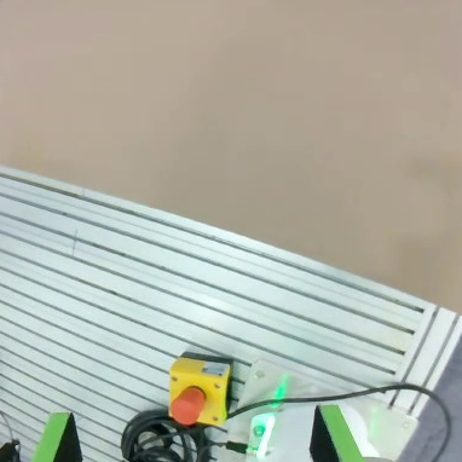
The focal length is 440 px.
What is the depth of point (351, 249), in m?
0.363
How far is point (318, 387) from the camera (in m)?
0.557
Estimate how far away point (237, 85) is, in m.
0.349
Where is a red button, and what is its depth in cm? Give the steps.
Position in the image: (186, 406)
Endpoints: (175, 420), (202, 393)
Apparent span = sqrt((202 - 175)^2 + (420 - 393)^2) = 38 px
True span: about 4.7 cm
Depth = focal length * true span / apparent span = 440 * 4.7 / 38 = 54.4 cm
